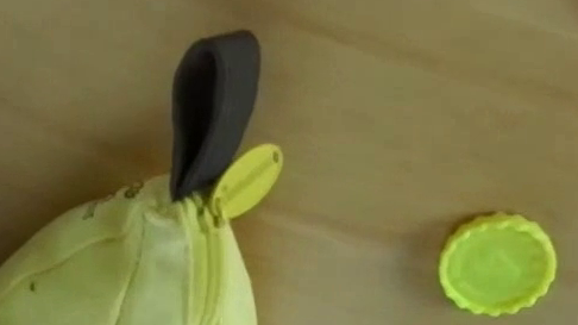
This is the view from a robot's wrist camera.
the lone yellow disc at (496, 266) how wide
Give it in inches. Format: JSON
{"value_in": 1.3}
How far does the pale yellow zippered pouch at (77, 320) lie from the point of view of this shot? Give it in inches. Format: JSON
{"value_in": 8.8}
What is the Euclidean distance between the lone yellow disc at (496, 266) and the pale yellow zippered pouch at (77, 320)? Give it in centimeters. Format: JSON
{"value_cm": 11.5}
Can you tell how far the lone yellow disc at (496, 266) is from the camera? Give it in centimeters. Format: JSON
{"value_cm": 24.6}
